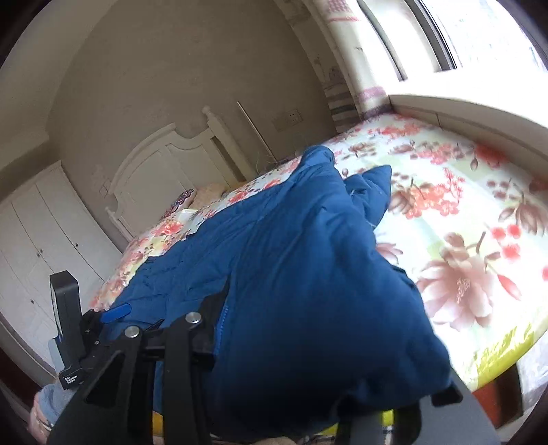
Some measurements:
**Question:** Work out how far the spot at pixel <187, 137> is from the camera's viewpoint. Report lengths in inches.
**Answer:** 49.3

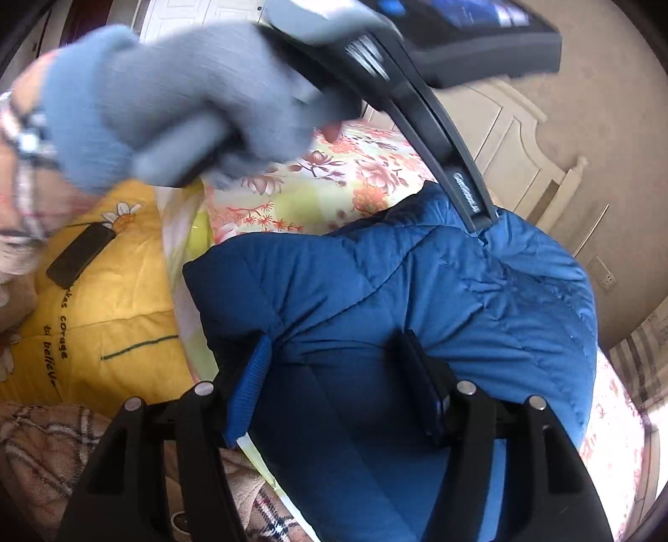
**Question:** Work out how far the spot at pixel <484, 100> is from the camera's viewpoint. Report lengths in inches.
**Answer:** 34.5

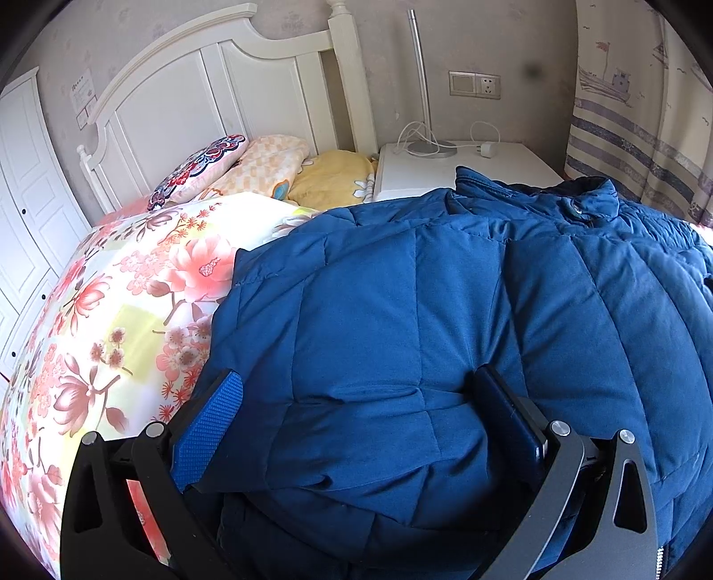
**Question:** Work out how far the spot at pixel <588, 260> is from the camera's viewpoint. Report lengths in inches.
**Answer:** 4.1

